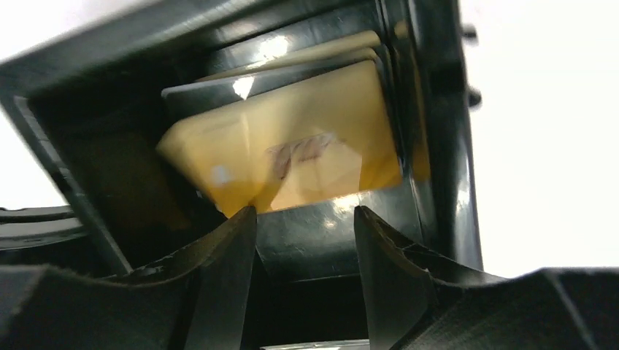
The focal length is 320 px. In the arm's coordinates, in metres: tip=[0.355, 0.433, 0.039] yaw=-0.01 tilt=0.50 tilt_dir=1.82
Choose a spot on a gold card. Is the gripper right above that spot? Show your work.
Gold card: at (290, 149)
Going straight down, the gripper lands at: (311, 188)
Gap right in the picture ≈ -0.004 m
Gap up in the picture ≈ 0.034 m
Picture right, in the arm's axes = (cos(yaw), sin(yaw)) = (cos(-0.01), sin(-0.01)) = (1.000, -0.010)
Picture up, in the arm's axes = (-sin(yaw), cos(yaw)) = (0.010, 1.000)
Move = gap right * picture right + gap up * picture up = -0.004 * (1.000, -0.010) + 0.034 * (0.010, 1.000) = (-0.004, 0.034) m
Goal = tip + move = (0.355, 0.433) + (-0.004, 0.034) = (0.351, 0.467) m
Length of the move = sqrt((-0.004)^2 + 0.034^2) = 0.034 m
Lined up (within 0.02 m)? 0.034 >= 0.02, so no
